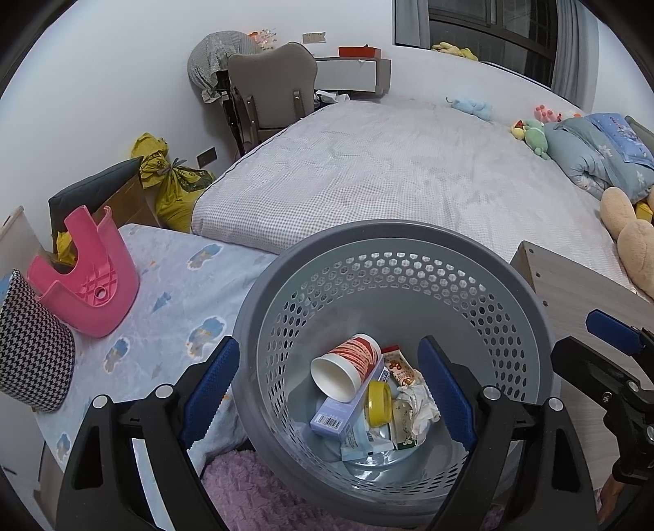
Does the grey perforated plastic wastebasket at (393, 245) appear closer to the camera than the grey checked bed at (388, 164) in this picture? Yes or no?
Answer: Yes.
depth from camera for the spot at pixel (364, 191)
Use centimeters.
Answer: Estimated at 49.0 cm.
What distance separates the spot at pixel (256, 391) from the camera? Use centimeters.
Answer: It's about 14.2 cm away.
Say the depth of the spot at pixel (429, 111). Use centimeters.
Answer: The depth is 102.2 cm.
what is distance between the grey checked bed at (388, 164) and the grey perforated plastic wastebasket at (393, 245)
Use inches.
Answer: Straight line: 16.1 in.
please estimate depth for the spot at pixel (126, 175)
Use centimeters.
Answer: It's about 62.6 cm away.
